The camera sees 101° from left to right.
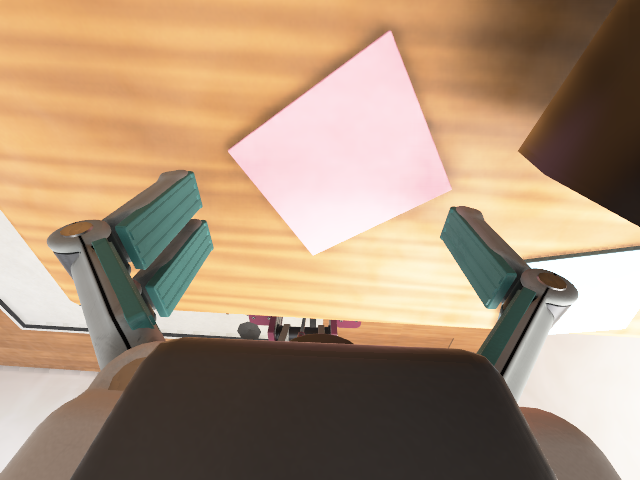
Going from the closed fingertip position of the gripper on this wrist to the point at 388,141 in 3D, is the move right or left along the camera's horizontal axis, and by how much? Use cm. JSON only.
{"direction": "right", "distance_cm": 3.1}

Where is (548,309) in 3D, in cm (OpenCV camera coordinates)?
(7.0, 2.1, 8.0)

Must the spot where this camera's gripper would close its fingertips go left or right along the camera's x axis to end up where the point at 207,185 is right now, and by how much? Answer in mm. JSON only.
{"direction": "left", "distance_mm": 67}

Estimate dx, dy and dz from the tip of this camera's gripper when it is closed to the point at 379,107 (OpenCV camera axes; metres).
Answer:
(0.025, -0.049, -0.013)

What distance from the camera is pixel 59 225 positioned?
173 millimetres

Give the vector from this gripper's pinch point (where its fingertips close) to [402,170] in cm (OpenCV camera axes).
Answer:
(4.0, -2.4, 0.3)

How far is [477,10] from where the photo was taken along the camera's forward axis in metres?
0.102

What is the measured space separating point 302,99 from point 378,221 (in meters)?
0.076

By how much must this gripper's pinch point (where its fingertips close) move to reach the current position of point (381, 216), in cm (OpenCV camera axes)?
(3.3, -0.2, 2.0)

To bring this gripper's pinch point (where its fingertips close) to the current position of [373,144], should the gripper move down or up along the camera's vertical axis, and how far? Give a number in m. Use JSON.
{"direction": "up", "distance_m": 0.035}

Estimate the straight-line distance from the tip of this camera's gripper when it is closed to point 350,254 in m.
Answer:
0.050

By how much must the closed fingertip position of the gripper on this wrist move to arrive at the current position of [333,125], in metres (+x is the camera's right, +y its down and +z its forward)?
(0.004, -0.043, -0.007)

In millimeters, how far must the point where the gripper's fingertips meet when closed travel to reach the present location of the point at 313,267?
59

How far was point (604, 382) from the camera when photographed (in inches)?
47.39

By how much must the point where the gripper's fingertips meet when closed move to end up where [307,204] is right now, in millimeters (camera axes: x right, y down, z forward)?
(-9, -9, 18)

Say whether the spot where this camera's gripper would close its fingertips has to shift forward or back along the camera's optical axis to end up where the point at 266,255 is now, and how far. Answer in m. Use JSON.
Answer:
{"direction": "forward", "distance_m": 0.046}

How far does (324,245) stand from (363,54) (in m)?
0.100

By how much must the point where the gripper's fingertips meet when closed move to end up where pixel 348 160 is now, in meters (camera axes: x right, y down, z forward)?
(0.012, -0.029, 0.002)

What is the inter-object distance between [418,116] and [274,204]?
0.086 m

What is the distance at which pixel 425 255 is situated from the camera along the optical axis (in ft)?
0.563
